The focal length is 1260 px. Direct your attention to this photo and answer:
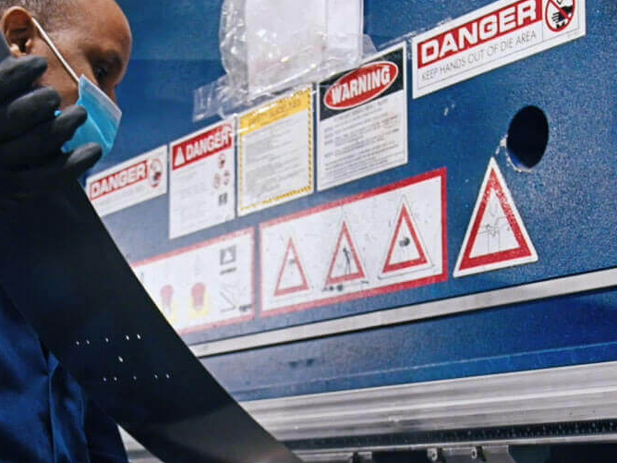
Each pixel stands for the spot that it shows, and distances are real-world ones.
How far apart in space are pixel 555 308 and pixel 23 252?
639mm

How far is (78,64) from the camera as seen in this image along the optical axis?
52.0 inches

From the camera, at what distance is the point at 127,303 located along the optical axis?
3.44 ft

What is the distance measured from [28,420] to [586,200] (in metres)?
0.64

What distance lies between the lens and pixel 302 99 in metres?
1.86

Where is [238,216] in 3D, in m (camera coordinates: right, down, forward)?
(-0.11, -0.02, 2.00)

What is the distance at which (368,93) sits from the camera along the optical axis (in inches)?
68.4

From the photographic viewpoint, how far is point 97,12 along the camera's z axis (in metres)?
1.35

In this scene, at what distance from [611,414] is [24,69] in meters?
0.65

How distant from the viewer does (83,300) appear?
1.04 metres

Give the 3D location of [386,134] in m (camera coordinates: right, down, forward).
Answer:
(0.10, -0.13, 1.70)

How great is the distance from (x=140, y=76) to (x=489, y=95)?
0.92 metres

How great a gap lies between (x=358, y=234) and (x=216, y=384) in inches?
26.0

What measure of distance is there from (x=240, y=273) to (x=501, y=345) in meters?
0.61

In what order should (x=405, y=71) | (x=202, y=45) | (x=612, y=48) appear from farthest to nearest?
1. (x=202, y=45)
2. (x=405, y=71)
3. (x=612, y=48)

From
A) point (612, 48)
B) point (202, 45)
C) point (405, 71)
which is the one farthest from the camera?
point (202, 45)

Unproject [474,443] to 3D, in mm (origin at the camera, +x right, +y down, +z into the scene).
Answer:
(174, 223, 1332)

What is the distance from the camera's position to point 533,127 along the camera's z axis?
1.50 m

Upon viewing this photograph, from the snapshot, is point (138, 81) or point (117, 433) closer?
point (117, 433)

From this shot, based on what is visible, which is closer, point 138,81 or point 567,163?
point 567,163

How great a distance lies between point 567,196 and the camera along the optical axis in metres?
1.42

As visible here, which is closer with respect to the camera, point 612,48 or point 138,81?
point 612,48

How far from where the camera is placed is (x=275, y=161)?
6.25 ft
